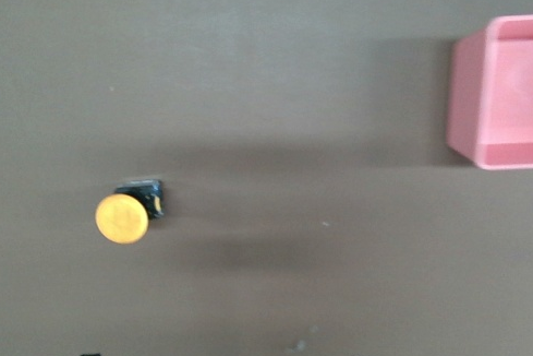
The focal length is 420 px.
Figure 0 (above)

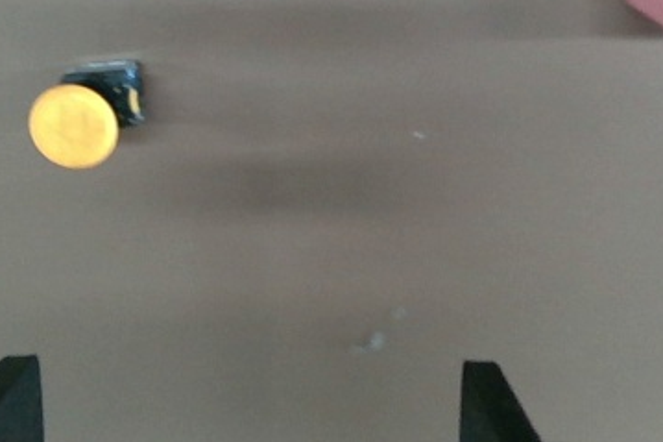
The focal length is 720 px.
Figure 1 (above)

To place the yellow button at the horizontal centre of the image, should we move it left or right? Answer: right
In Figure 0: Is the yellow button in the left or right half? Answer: left
